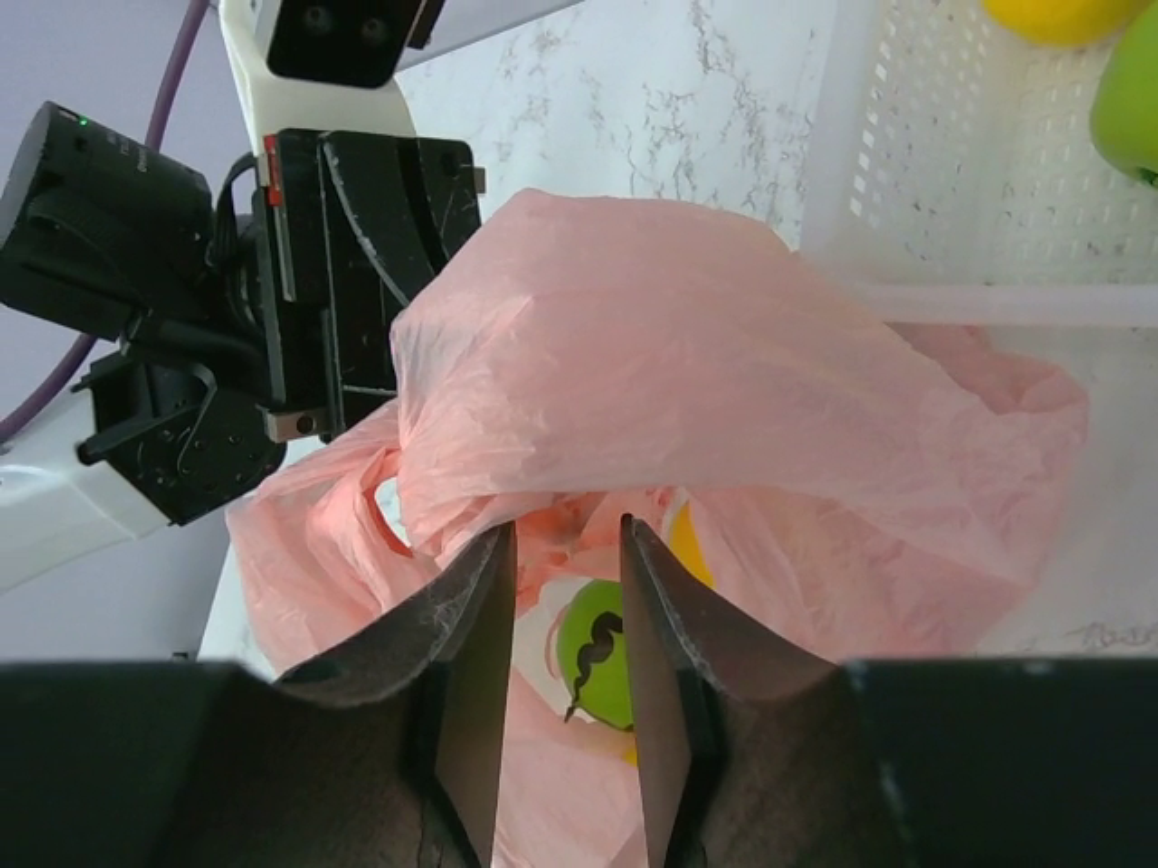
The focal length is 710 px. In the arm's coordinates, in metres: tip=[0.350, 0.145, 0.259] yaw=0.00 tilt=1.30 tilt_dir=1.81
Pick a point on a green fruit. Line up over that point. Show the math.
Green fruit: pixel (1124, 118)
Going straight down, the gripper lands at: (910, 616)
Gap right in the picture ~ 0.122 m
Gap up in the picture ~ 0.166 m
Picture right, in the arm's axes = (cos(yaw), sin(yaw)) = (cos(0.00), sin(0.00)) = (1.000, 0.000)
Picture up, in the arm's axes = (-sin(yaw), cos(yaw)) = (0.000, 1.000)
Move = gap right * picture right + gap up * picture up = 0.122 * (1.000, 0.000) + 0.166 * (0.000, 1.000) = (0.122, 0.166) m
New position = tip + move = (0.350, 0.145) + (0.122, 0.166) = (0.472, 0.311) m
Distance to move = sqrt(0.122**2 + 0.166**2) = 0.206 m
Lined up before moving (within 0.02 m)? 0.206 >= 0.02, so no
